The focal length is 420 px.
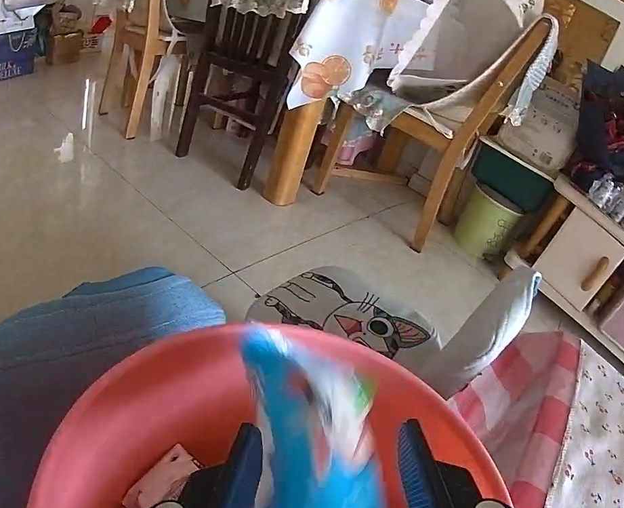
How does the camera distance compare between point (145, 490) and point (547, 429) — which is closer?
point (145, 490)

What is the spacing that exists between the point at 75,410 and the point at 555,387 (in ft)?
1.259

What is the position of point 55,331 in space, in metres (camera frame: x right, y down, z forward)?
(-0.149, 0.038, 0.206)

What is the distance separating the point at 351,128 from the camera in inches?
56.44

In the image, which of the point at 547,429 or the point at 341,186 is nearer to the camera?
the point at 547,429

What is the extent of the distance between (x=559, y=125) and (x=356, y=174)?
2.772 feet

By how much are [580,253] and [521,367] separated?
3.259ft

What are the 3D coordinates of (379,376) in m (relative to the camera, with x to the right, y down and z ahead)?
(0.036, 0.064, 0.211)

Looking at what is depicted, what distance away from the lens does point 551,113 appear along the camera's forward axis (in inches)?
50.49

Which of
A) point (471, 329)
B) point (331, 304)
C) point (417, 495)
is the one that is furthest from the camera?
point (331, 304)

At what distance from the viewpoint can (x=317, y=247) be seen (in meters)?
1.250

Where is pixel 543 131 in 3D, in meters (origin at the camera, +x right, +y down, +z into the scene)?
(0.823, -0.482, 1.307)

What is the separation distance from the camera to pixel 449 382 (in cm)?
35.8

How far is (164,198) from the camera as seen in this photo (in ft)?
4.134

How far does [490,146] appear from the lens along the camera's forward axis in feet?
4.554

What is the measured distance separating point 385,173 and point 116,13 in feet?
4.597

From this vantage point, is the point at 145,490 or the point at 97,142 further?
the point at 97,142

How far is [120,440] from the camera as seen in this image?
169mm

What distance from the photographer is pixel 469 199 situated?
152.8 centimetres

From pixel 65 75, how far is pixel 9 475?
2.767 meters

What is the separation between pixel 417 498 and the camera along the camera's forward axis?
3.31 inches

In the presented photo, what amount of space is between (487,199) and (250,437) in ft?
4.910

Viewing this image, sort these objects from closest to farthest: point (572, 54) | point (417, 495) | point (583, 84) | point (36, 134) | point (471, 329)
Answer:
point (417, 495), point (471, 329), point (583, 84), point (572, 54), point (36, 134)
